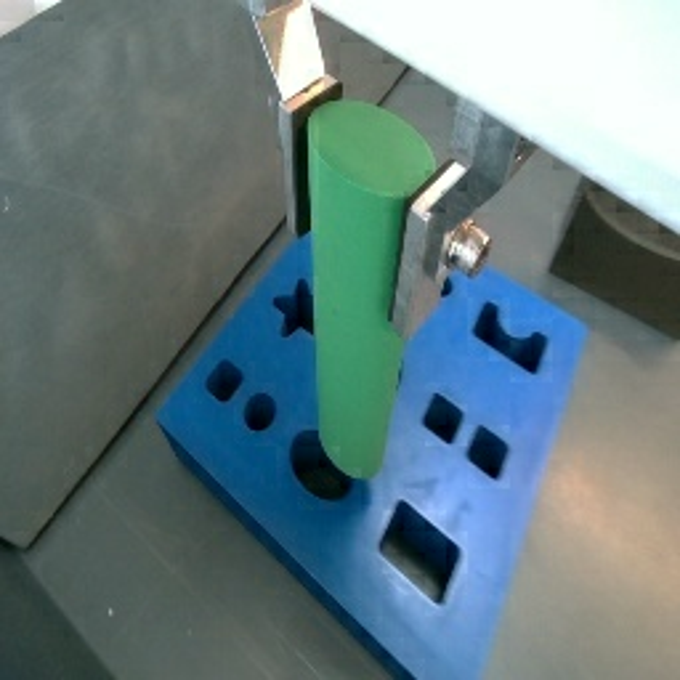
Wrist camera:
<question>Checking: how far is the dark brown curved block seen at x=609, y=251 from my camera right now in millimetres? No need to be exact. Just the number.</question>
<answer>363</answer>
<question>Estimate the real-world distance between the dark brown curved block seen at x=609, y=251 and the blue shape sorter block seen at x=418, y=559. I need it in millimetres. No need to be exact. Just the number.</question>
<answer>265</answer>
